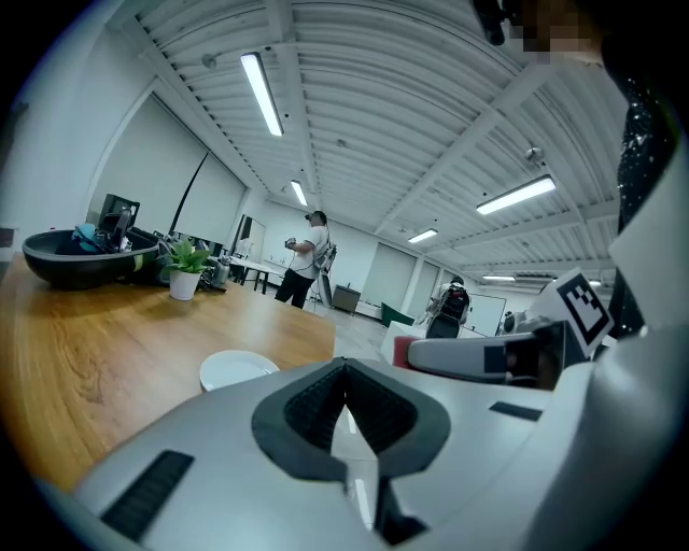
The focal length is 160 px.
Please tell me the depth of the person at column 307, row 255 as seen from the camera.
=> 1.94 m.
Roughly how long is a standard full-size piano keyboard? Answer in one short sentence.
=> A full-size piano keyboard is a little over 120 cm long.
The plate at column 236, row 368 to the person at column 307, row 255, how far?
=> 1.76 m.
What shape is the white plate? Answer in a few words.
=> Round and flat
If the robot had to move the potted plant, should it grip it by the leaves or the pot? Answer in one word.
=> Pot
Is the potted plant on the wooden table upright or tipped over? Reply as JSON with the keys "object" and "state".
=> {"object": "potted plant", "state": "upright"}
